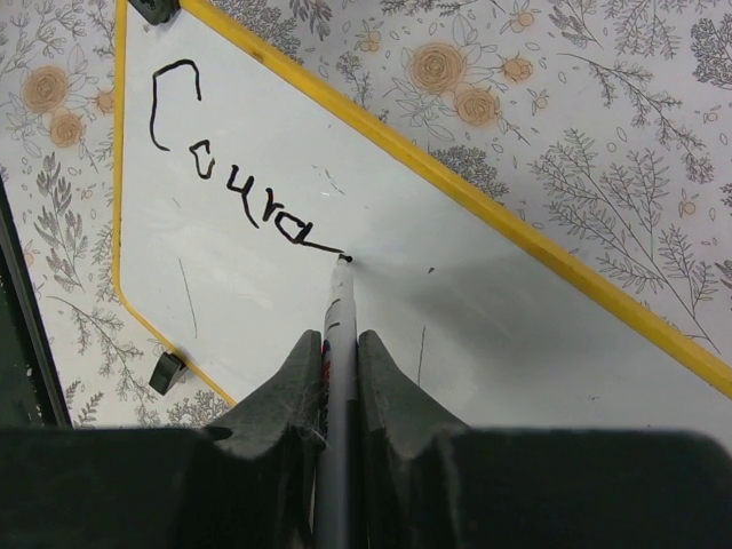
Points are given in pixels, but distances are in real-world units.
Question: Compute the norm of the vector from point 693,264 to point 493,121. Write numbers in words.
Answer: One hundred fifty-eight millimetres.

Question: am i right that point 493,121 is further from camera than point 195,140
Answer yes or no.
Answer: Yes.

Question: How far is it from point 52,287 over to point 36,264? Write numbers in words.
Answer: Twenty-two millimetres.

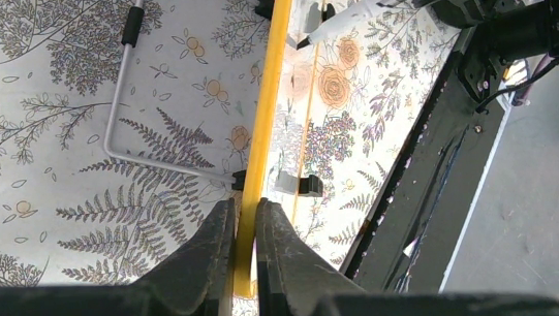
Question: Compute the norm of the vector from point 146,102 to point 151,251. Write numbers in words.
Answer: One hundred four millimetres.

Question: am i right that point 146,102 is further from camera than point 10,152
Answer yes or no.
Answer: Yes.

Question: How far is it from point 175,104 over to point 176,58? Write numbers in words.
Answer: Thirty-five millimetres.

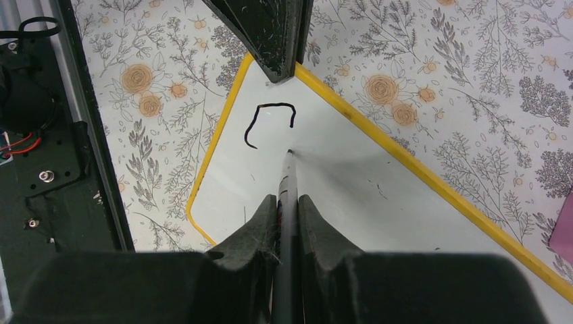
Question: Compute the norm of the vector from point 148,25 to point 224,32. Write numbers in words.
Answer: One hundred millimetres.

Question: How far is it from point 27,16 over to point 157,147? Write numbers in words.
Answer: Two hundred fifty-eight millimetres.

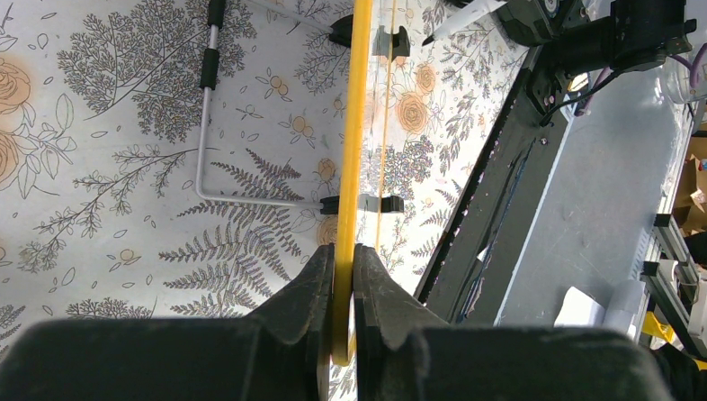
Question: Compute the norm of the vector from point 631,295 to point 19,107. Write numbers in words.
Answer: Seven hundred eighty-five millimetres.

Question: How far is it from point 326,201 over to point 220,13? Write numbers in words.
Answer: One hundred sixty millimetres.

